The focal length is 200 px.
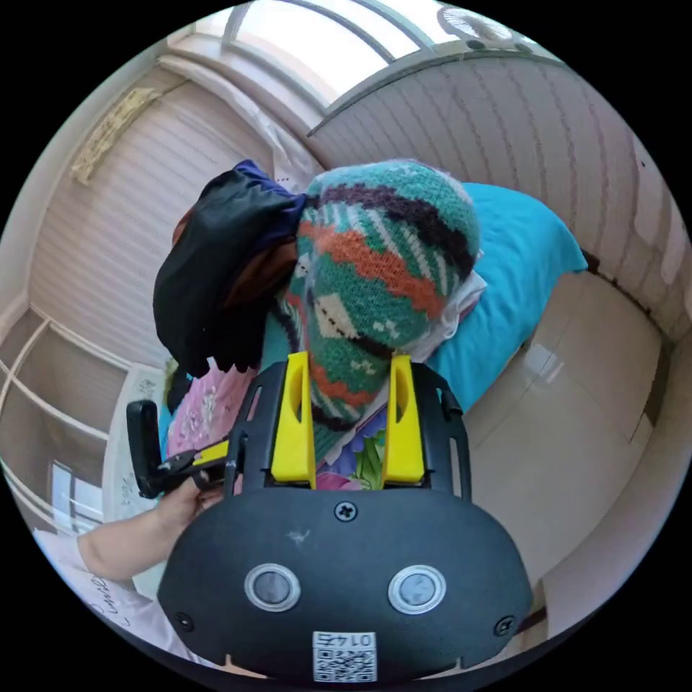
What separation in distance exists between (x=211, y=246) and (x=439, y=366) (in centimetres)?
34.2

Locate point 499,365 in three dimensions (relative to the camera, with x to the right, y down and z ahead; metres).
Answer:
(0.229, 0.018, 0.255)

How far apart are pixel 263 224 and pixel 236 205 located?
0.173 feet

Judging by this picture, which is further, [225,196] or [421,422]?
[225,196]

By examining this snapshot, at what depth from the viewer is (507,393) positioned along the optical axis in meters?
0.610

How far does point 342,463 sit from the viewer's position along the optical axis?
28.9 centimetres

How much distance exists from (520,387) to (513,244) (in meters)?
0.601

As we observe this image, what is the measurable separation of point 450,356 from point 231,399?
595mm

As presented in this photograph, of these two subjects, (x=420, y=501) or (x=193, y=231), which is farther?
(x=193, y=231)

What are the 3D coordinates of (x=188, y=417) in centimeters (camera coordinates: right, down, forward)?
(-81.1, 32.6, 82.3)

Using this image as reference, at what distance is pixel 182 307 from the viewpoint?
22.7 cm

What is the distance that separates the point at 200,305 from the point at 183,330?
52mm

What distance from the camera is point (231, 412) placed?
0.533 metres

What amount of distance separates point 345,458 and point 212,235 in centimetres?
36.7

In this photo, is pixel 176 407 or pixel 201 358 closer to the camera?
pixel 201 358

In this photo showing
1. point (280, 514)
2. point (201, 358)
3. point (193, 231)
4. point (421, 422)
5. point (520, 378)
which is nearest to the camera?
point (280, 514)

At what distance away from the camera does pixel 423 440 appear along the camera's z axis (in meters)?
0.068

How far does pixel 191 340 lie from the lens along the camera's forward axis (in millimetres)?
248

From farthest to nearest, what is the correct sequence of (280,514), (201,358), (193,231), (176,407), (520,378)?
(176,407), (520,378), (201,358), (193,231), (280,514)

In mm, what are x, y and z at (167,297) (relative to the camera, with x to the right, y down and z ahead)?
(-269, -85, 227)

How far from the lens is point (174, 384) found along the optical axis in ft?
4.003

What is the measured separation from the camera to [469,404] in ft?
0.869

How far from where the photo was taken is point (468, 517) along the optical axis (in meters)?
0.039
